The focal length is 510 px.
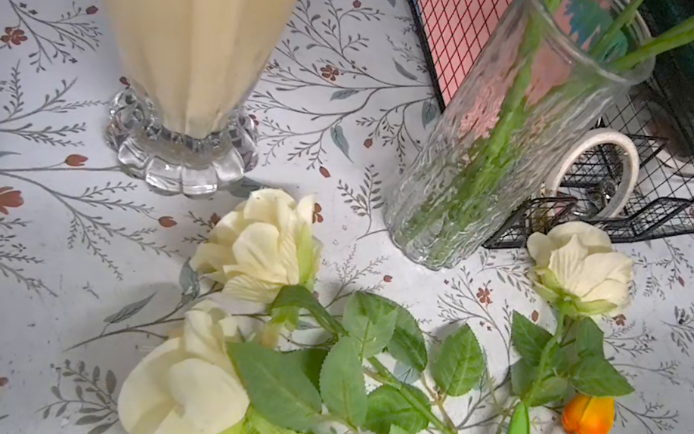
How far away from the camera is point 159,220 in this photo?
33.6 centimetres

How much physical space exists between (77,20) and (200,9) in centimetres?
20.1

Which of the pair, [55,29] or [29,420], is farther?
[55,29]

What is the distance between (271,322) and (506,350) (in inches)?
6.85

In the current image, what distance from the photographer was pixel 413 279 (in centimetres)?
36.7

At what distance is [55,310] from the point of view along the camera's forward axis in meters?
0.294

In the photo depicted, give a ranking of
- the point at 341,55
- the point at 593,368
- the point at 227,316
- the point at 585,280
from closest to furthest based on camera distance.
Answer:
the point at 227,316 → the point at 593,368 → the point at 585,280 → the point at 341,55

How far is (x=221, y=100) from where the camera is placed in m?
0.297

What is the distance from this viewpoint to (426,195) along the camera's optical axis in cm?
33.3

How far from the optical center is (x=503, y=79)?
0.857 ft

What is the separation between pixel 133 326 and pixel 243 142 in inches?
5.14

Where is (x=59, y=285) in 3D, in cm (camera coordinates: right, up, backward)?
(-15.1, -3.7, -30.1)

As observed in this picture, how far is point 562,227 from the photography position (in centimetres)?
38.3

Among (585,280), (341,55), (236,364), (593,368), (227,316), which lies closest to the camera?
(236,364)

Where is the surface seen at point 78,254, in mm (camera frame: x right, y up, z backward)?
(-146, -22, -312)

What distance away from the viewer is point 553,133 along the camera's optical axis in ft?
0.860

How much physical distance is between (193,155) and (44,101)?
3.68 inches

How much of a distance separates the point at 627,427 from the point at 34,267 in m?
0.407

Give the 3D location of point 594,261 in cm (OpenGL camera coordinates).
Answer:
(18.6, -3.1, -35.5)

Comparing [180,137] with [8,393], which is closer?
[8,393]

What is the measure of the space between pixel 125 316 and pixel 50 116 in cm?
13.1

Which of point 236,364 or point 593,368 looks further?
point 593,368

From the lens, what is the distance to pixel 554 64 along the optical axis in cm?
23.3
